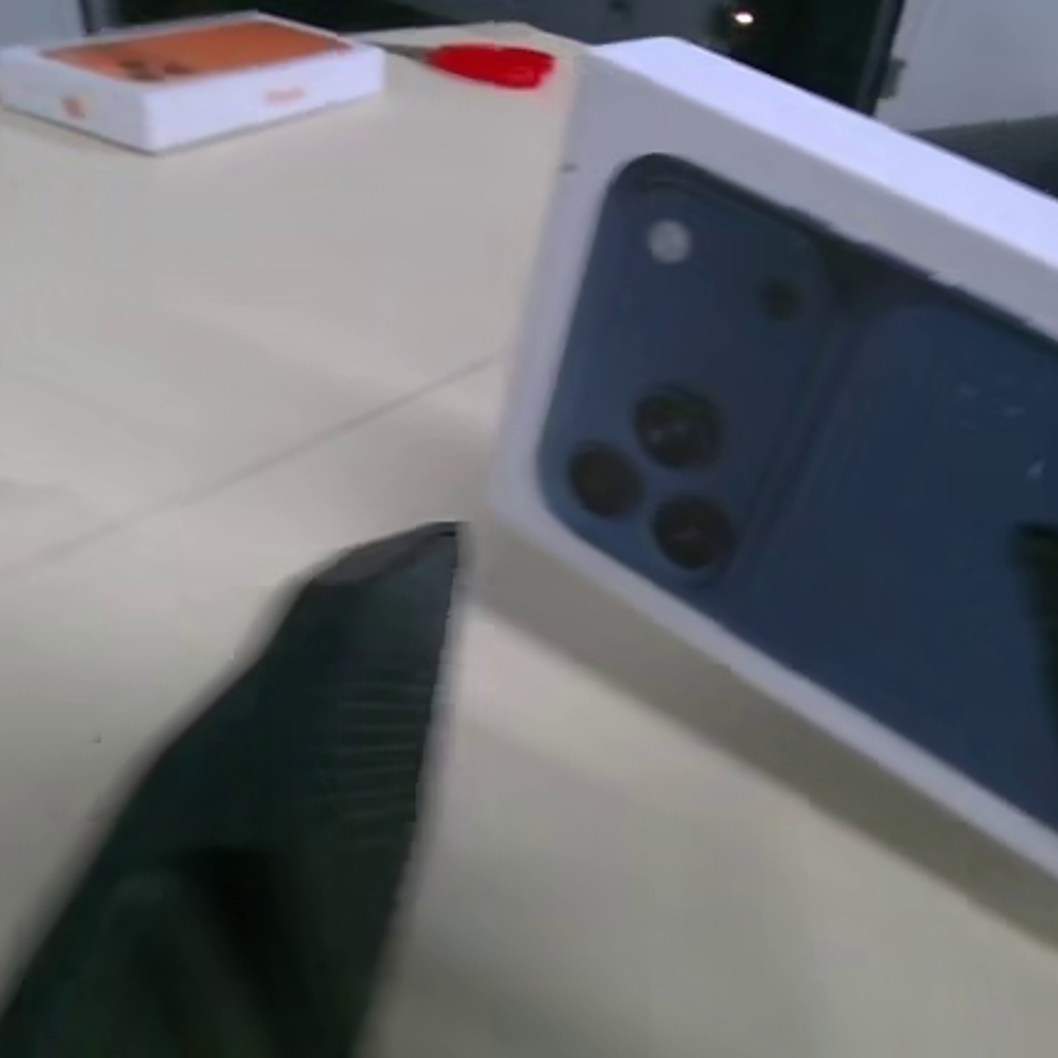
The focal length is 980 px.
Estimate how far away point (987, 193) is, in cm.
14.7
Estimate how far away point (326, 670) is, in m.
0.070
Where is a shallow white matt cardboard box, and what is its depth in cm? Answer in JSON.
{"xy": [156, 87], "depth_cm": 45.4}
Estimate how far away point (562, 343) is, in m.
0.180
